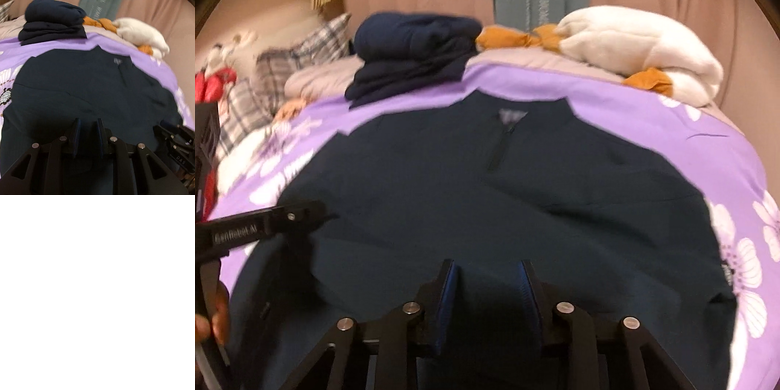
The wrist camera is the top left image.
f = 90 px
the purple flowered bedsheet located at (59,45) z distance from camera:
30 cm.
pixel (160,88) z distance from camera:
27 cm.
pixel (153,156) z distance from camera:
5 cm.
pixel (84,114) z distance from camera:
14 cm.
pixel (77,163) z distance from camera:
10 cm.
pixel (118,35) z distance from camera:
49 cm.
